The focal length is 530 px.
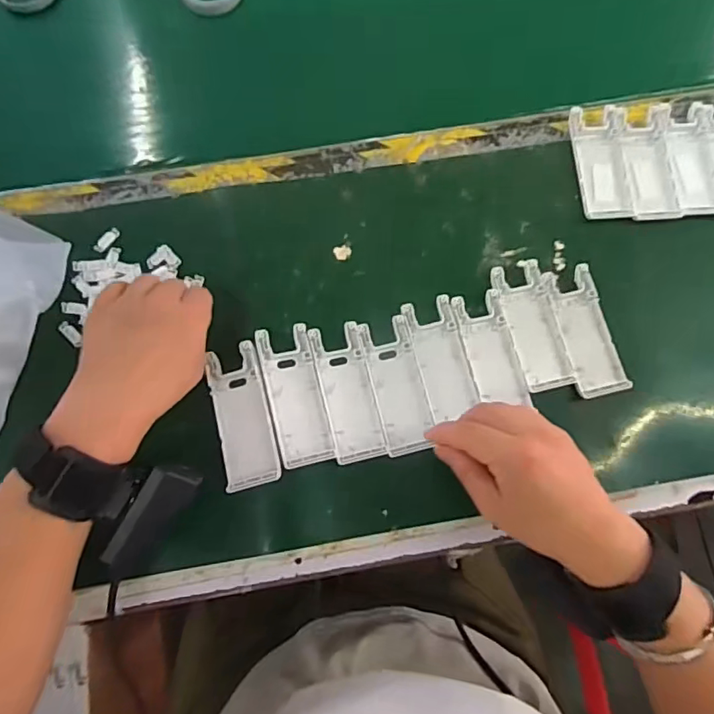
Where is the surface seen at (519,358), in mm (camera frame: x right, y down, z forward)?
(129, 1, 414)

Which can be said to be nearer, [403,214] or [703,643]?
[703,643]

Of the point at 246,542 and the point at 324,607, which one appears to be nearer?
the point at 246,542

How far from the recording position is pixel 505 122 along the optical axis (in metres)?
0.471

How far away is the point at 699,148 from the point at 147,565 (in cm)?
55.8

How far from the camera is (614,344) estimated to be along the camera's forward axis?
0.418 metres

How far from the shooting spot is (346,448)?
0.393 metres

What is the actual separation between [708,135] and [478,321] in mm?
272

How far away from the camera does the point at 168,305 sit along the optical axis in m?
0.350

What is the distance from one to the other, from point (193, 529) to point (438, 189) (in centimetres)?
33.6

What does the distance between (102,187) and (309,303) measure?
0.701 feet

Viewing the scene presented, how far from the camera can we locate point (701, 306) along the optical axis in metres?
0.429

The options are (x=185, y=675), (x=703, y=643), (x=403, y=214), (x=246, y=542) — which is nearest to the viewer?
(x=703, y=643)

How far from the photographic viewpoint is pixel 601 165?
45.1 centimetres

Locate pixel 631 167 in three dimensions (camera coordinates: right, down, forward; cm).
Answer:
(23.8, -16.4, 45.0)

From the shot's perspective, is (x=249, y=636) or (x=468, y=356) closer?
(x=468, y=356)

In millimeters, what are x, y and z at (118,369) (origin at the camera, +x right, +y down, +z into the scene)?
(-145, 7, 324)

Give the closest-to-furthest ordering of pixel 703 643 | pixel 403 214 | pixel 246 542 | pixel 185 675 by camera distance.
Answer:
pixel 703 643 → pixel 246 542 → pixel 403 214 → pixel 185 675

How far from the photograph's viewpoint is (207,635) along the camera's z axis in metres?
0.545

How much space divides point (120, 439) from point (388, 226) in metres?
0.265

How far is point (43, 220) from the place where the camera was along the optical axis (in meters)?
0.432

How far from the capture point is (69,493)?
30.1cm

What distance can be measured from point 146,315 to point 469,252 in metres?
0.256
